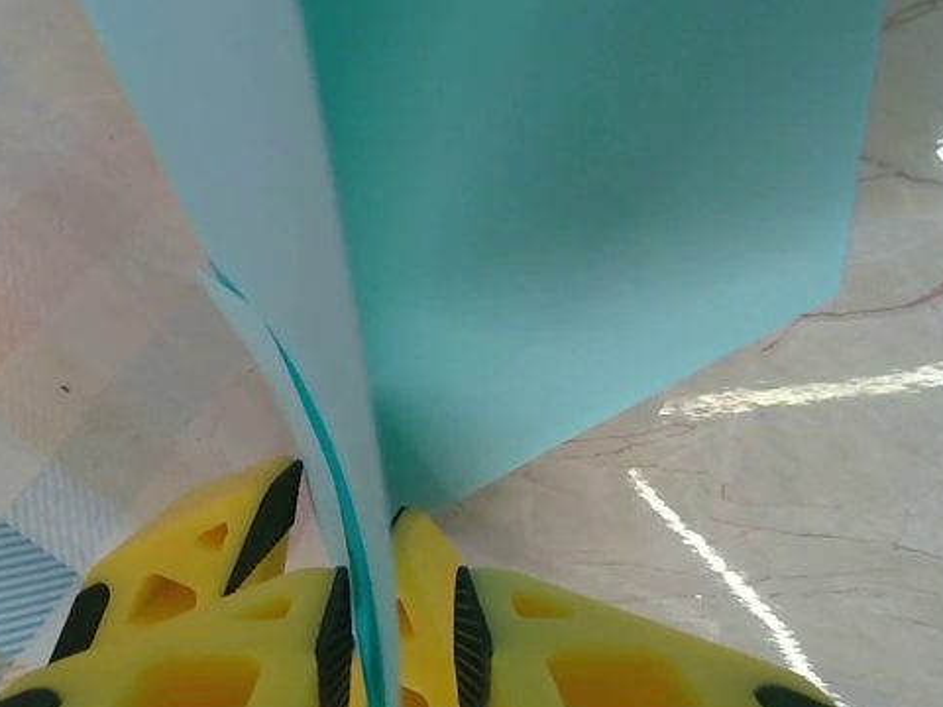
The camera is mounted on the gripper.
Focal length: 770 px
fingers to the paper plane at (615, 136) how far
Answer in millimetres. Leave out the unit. 60
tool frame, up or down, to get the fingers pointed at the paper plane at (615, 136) up
